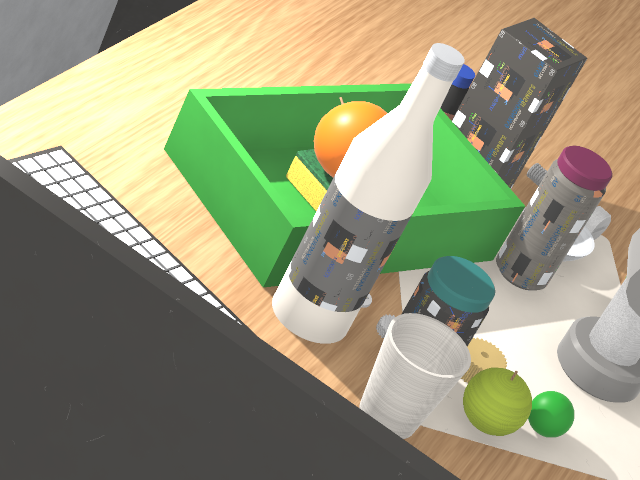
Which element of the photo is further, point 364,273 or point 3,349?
point 364,273

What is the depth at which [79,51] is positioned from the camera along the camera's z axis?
312.7cm

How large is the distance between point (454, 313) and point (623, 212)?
52.8 centimetres

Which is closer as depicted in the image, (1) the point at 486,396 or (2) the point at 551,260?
(1) the point at 486,396

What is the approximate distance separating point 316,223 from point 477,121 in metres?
0.35

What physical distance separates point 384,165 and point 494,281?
13.40 inches

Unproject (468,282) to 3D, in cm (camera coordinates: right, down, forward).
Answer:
(13.0, 3.7, 151.5)

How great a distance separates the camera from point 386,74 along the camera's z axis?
2.00 meters

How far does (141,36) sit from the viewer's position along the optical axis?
1.85 metres

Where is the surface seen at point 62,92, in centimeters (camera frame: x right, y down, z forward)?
(-25.5, -14.6, 170.9)

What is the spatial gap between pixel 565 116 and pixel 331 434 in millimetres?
992

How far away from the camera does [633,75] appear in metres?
2.26

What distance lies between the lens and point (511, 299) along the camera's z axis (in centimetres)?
174.2

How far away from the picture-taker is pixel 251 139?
1.75m

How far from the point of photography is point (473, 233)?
5.662 feet

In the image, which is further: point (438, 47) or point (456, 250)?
point (456, 250)

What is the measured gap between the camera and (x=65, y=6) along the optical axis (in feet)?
9.69
